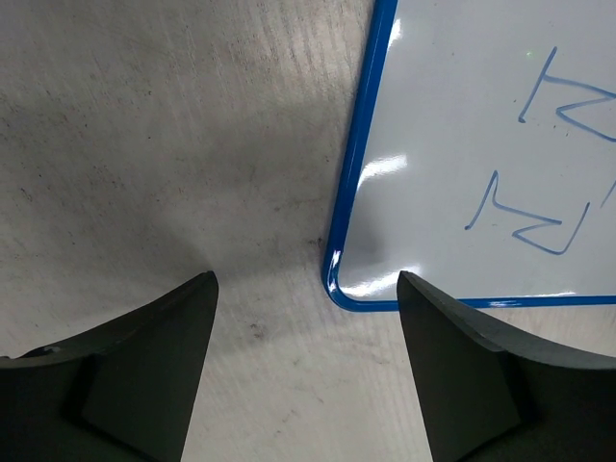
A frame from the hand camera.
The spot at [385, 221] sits 155 mm from the camera.
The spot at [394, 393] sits 212 mm from the camera.
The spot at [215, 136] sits 127 mm from the camera.
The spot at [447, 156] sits 146 mm from the camera.
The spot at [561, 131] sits 149 mm from the camera.
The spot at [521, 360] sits 64 mm from the camera.
